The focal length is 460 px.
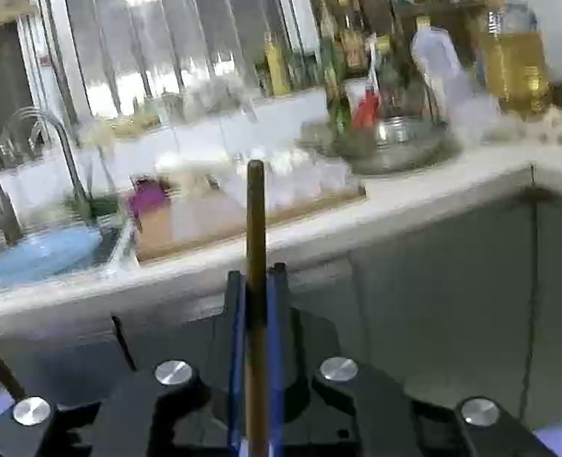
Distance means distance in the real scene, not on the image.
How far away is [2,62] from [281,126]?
2.678ft

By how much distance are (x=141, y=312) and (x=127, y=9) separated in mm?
973

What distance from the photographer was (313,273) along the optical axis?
69.9cm

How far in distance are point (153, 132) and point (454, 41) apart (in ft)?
2.584

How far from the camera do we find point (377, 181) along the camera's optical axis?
837 mm

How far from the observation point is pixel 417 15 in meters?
0.986

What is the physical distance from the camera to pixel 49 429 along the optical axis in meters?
0.067

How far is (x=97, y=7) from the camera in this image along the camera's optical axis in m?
1.169

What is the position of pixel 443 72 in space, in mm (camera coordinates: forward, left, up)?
(963, -379, 349)

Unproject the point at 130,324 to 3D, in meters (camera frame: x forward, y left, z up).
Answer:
(0.672, 0.230, -0.152)

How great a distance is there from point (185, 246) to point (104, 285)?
0.469 feet

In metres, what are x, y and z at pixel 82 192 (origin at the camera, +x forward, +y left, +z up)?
(0.977, 0.454, 0.074)

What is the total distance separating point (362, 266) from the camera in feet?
2.357

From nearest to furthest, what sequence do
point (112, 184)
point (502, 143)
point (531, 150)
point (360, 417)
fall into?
point (360, 417)
point (531, 150)
point (502, 143)
point (112, 184)

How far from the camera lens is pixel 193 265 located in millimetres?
668

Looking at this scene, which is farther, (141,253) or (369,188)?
(369,188)

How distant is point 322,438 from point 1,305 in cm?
72.9

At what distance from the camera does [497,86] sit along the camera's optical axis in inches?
35.07

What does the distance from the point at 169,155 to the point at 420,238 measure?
24.81 inches

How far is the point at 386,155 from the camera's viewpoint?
0.859 meters

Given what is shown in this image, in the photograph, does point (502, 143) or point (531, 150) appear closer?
point (531, 150)

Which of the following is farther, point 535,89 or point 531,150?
point 535,89

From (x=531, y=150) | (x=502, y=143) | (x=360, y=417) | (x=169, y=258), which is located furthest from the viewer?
(x=502, y=143)
